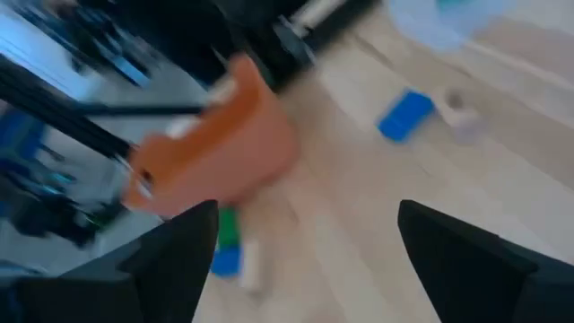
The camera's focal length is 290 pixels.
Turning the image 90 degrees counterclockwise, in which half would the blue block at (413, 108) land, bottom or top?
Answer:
top
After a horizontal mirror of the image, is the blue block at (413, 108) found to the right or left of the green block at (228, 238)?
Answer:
left
